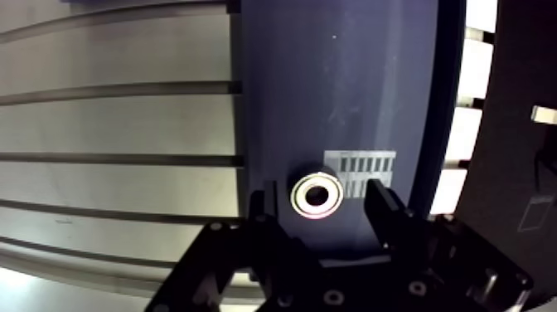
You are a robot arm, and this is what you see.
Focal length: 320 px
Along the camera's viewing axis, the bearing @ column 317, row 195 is 21.2 cm out.
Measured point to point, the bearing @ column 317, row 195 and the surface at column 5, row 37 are 26.6 cm apart.
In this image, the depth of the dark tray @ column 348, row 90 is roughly 18.5 cm.
